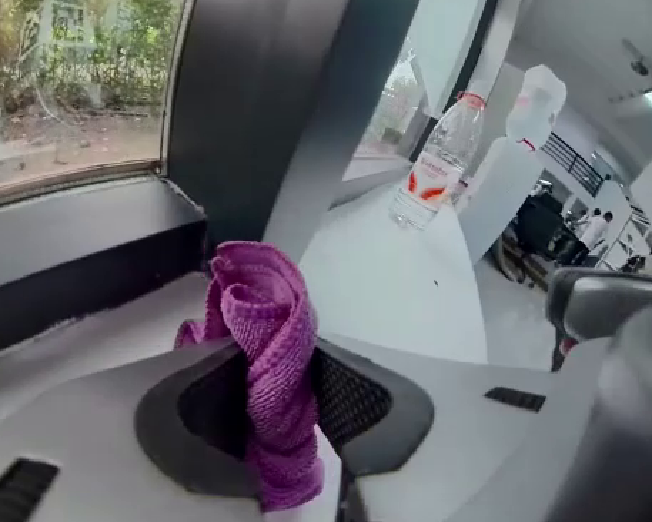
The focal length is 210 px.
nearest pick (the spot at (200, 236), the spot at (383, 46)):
spot at (383, 46)
